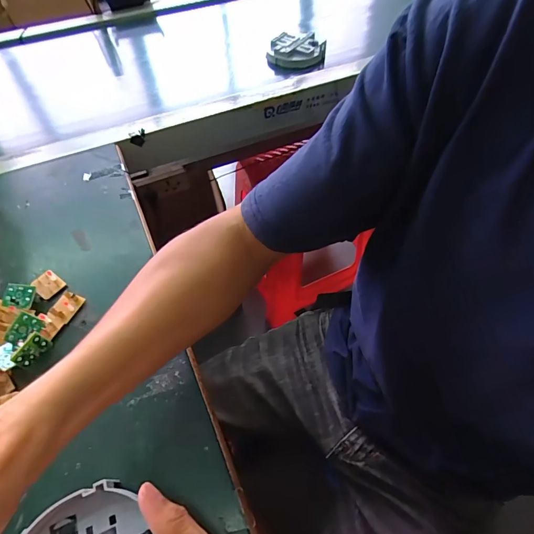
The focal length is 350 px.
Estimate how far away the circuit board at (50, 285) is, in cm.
36.6
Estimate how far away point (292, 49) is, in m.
0.630
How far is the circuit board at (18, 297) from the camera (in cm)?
34.8
